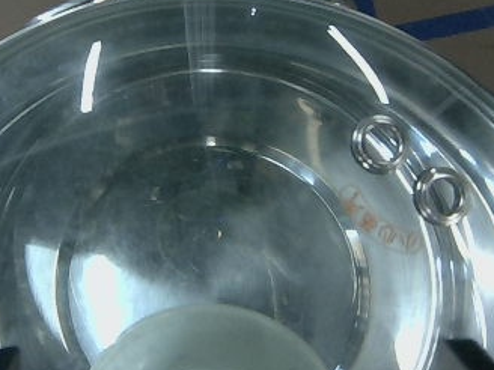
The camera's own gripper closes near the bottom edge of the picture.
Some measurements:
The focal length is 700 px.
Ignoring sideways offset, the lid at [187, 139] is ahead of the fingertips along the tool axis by 5 inches.
